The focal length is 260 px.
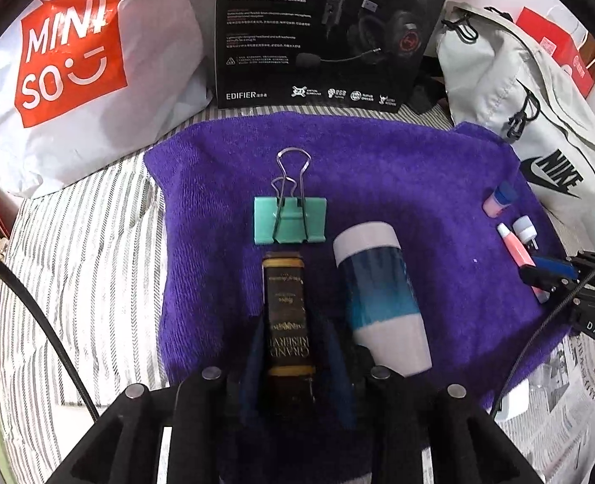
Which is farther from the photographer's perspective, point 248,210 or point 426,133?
point 426,133

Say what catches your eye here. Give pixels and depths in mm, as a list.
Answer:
- dark gold-lettered box (288, 315): 120 mm
- teal binder clip (289, 220): 145 mm

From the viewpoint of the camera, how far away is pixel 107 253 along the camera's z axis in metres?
0.138

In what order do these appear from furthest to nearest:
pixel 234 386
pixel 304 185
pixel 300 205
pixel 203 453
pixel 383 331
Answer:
pixel 304 185
pixel 300 205
pixel 383 331
pixel 234 386
pixel 203 453

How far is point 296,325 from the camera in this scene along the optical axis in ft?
0.387

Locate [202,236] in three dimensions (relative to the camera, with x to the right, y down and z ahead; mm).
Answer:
(-47, -3, 121)

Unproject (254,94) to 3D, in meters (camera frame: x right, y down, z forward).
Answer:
(-0.041, -0.145, 0.220)

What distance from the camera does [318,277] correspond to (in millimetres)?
144

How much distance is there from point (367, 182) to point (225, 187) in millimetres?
105

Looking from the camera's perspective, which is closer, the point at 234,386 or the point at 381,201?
the point at 234,386

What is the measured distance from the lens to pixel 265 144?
0.550 feet

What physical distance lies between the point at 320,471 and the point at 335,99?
12.18 inches

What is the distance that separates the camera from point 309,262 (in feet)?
0.487

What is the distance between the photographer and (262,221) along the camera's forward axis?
143 millimetres

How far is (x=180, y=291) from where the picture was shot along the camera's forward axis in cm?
10.0

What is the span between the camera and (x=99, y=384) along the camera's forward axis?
0.317 feet

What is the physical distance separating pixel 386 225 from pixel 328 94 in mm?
183
